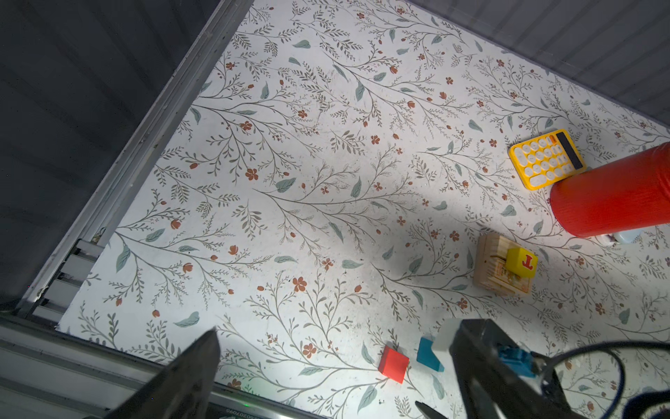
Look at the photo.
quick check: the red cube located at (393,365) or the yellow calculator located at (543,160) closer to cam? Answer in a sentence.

It's the red cube.

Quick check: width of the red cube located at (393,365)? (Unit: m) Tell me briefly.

Something like 0.034 meters.

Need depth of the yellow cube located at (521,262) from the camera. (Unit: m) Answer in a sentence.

Its depth is about 0.321 meters.

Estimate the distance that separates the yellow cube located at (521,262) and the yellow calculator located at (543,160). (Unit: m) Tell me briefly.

0.237 meters

